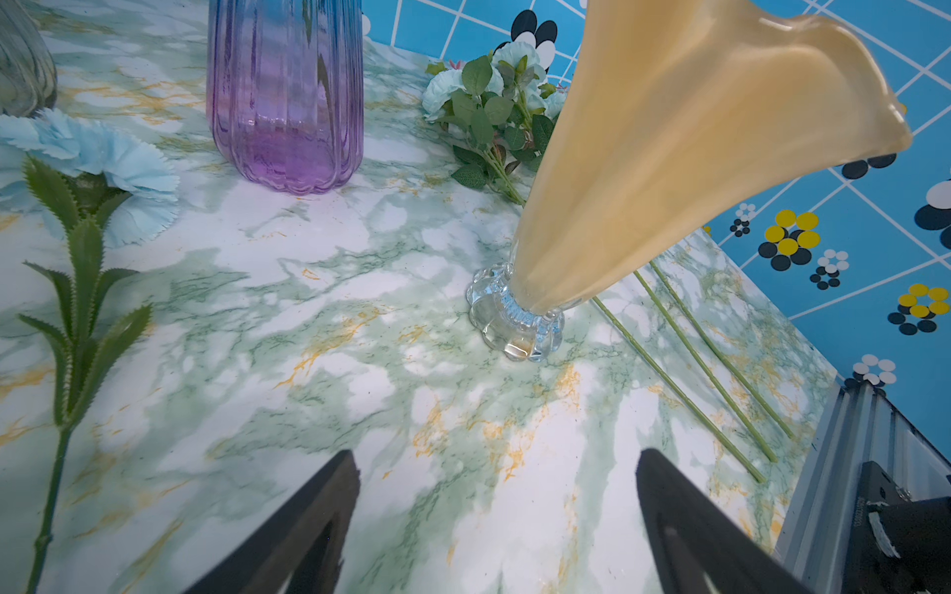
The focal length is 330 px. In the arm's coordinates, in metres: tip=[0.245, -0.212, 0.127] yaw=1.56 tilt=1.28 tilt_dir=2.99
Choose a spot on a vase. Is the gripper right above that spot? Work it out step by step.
Vase: pixel (285, 48)
Spot straight below the gripper: (396, 537)
Error right in the picture ≈ -0.142 m
Error up in the picture ≈ 0.219 m
Picture right, in the arm's axes = (cos(yaw), sin(yaw)) = (cos(1.56), sin(1.56)) = (0.011, 1.000)
Picture up, in the arm's axes = (-sin(yaw), cos(yaw)) = (-1.000, 0.011)
Move = error right × picture right + error up × picture up = -0.142 × (0.011, 1.000) + 0.219 × (-1.000, 0.011) = (-0.221, -0.140) m
Target = tip + move = (0.245, -0.212) + (-0.221, -0.140) = (0.024, -0.352) m
Distance to move = √((-0.221)² + (-0.140)²) = 0.262 m
Lined up (within 0.02 m)? 0.262 ≥ 0.02, so no
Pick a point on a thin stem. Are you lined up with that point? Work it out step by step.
Thin stem: pixel (734, 374)
Spot straight below the gripper: (396, 537)
Error right in the picture ≈ 0.367 m
Error up in the picture ≈ 0.170 m
Picture right, in the arm's axes = (cos(yaw), sin(yaw)) = (cos(1.56), sin(1.56)) = (0.011, 1.000)
Picture up, in the arm's axes = (-sin(yaw), cos(yaw)) = (-1.000, 0.011)
Move = error right × picture right + error up × picture up = 0.367 × (0.011, 1.000) + 0.170 × (-1.000, 0.011) = (-0.166, 0.369) m
Target = tip + move = (0.245, -0.212) + (-0.166, 0.369) = (0.079, 0.157) m
Distance to move = √((-0.166)² + 0.369²) = 0.405 m
Lined up (within 0.02 m)? 0.405 ≥ 0.02, so no
